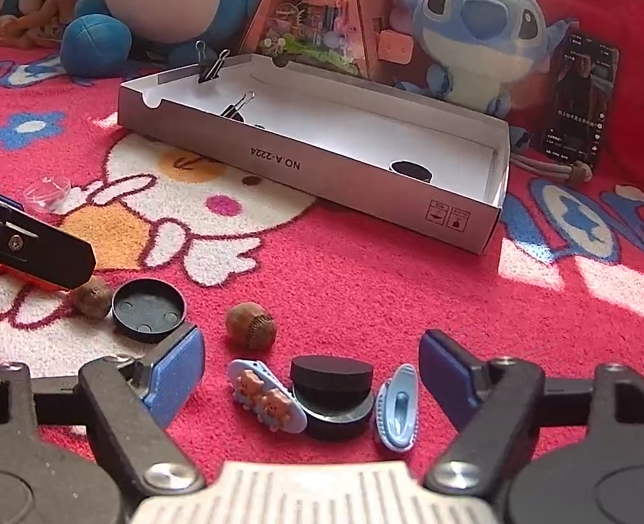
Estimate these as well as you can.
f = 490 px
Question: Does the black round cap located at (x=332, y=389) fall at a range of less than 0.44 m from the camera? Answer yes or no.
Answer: Yes.

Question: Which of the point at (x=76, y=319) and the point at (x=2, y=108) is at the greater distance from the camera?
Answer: The point at (x=2, y=108) is further.

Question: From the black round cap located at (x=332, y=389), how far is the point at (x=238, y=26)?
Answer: About 0.490 m.

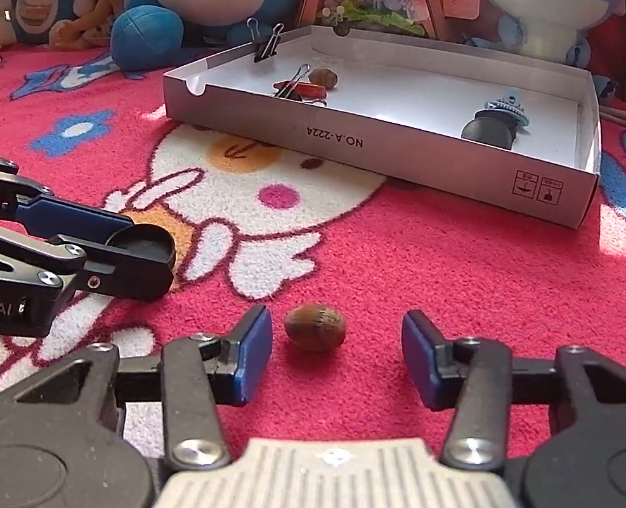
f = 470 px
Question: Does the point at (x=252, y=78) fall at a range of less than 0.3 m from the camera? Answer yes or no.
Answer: No.

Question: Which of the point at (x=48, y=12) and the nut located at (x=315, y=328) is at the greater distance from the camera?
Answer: The point at (x=48, y=12) is further.

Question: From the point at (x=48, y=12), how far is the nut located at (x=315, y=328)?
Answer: About 0.705 m.

